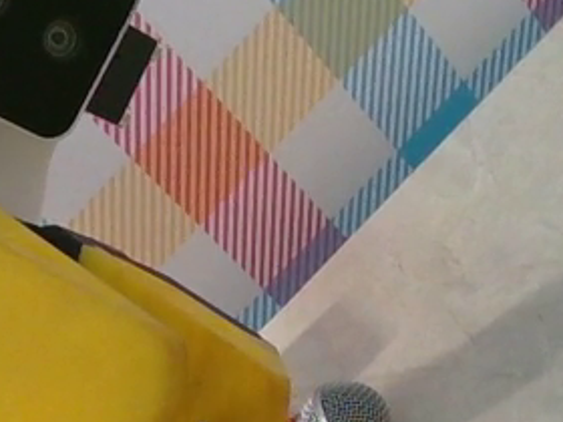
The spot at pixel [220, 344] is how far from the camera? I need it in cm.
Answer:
Somewhere near 11.4 centimeters.
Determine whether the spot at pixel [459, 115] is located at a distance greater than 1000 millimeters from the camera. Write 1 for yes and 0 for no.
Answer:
0
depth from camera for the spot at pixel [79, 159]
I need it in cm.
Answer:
The depth is 64.2 centimeters.
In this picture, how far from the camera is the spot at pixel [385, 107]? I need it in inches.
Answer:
That's 29.1 inches.
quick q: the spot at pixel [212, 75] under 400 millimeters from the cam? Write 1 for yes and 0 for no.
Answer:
0
